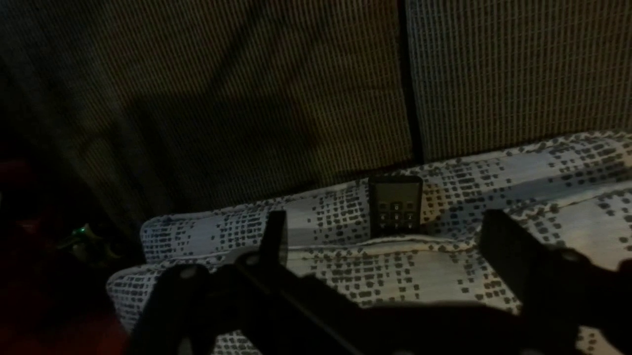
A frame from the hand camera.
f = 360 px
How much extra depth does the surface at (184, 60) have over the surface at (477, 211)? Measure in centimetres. 5.2
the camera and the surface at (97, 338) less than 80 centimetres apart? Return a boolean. true
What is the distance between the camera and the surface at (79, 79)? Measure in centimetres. 42.1
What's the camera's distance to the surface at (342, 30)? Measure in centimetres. 35.3
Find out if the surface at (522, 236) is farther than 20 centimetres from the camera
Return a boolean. false
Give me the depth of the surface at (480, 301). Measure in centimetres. 26.0
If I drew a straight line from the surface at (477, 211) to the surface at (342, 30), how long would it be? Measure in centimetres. 21.6
